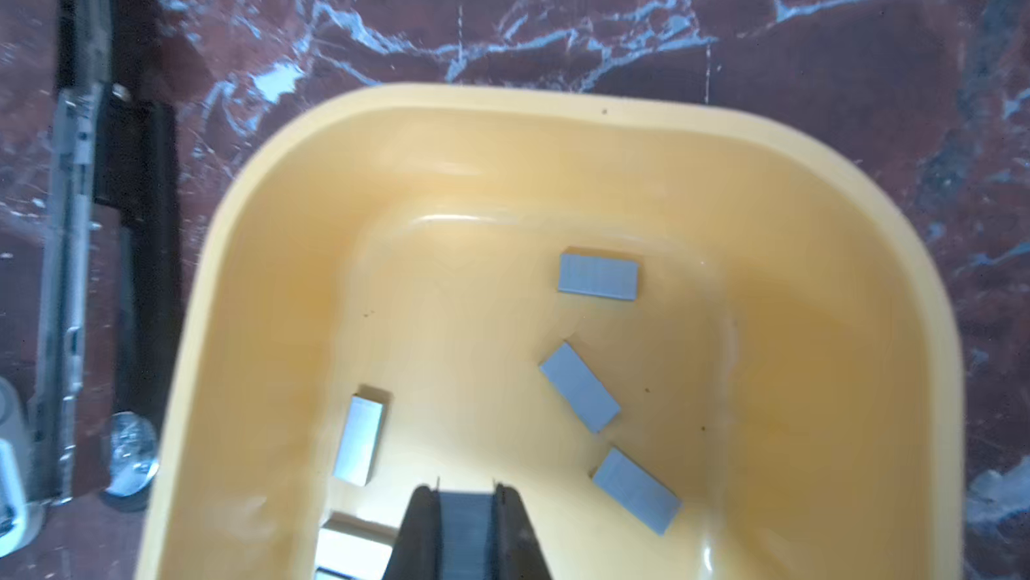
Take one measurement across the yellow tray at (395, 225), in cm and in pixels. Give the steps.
Physical size ≈ 16.5 cm
Edge pixels: (178, 364), (961, 364)
Size in pixels = 961 - 178 = 783 px
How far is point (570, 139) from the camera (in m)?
0.11
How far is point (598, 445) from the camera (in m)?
0.15
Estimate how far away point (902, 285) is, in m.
0.09
